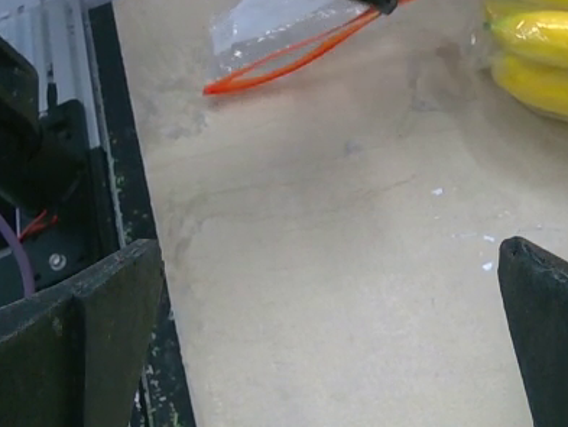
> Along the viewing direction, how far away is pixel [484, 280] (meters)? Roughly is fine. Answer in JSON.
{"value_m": 0.39}
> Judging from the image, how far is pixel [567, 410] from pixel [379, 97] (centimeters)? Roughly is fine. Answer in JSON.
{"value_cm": 41}
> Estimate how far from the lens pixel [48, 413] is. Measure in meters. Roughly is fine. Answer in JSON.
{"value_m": 0.10}
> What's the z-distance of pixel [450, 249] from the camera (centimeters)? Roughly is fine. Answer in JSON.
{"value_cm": 40}
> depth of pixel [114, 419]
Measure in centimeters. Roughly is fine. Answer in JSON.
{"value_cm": 12}
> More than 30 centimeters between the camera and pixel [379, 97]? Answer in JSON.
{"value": true}
